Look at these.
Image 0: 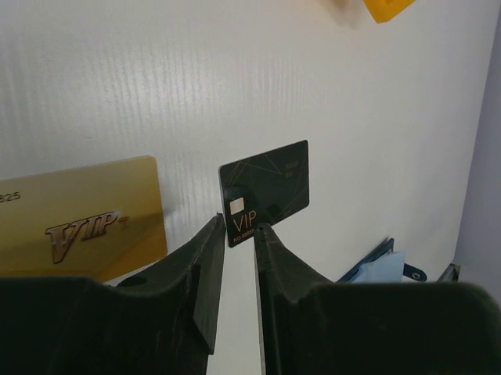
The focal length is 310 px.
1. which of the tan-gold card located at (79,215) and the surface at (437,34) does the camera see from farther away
It's the surface at (437,34).
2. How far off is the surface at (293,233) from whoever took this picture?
The surface at (293,233) sits about 23.9 cm away.
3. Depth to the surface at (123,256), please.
The camera is 14.2 cm from the surface at (123,256).
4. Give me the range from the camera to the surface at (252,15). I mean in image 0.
Somewhere near 17.1 cm.
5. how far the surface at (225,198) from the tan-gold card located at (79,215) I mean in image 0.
Somewhere around 7.9 cm.
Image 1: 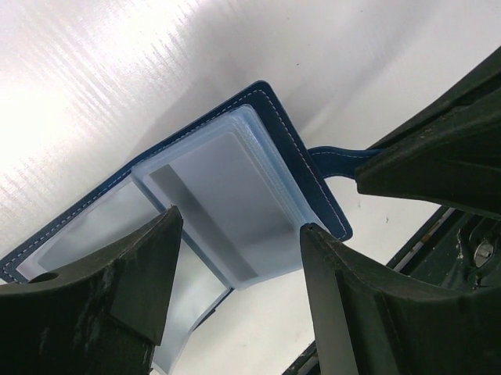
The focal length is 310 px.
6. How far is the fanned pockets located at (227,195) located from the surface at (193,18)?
Approximately 9.2 cm.
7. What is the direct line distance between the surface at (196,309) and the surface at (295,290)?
Around 7.4 cm.
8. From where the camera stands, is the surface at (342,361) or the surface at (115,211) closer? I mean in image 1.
The surface at (342,361).
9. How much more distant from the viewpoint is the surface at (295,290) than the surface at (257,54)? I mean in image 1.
By about 5.0 cm.
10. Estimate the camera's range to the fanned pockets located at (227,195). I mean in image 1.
Maybe 15.0 cm.
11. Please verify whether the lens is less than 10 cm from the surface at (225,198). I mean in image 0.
No
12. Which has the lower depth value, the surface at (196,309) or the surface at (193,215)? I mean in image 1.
Closer: the surface at (193,215)
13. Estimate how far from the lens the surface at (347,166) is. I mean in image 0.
Around 28.0 cm.
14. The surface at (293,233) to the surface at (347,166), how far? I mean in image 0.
8.8 cm
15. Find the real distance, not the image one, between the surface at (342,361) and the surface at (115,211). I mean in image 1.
~12.2 cm
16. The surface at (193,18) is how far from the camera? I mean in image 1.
About 15.5 cm from the camera.
